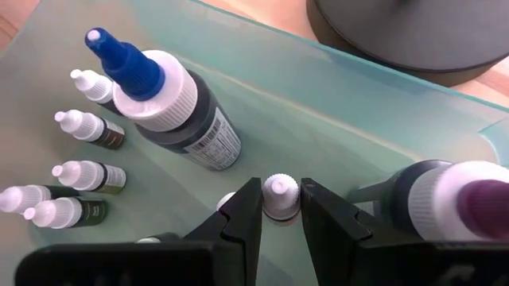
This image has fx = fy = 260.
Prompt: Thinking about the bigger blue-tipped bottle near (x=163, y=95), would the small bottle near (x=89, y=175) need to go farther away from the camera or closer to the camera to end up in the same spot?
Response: Closer

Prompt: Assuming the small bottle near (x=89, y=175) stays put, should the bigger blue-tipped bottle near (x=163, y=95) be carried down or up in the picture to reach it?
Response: Down

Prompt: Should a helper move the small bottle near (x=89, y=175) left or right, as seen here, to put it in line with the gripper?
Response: Right

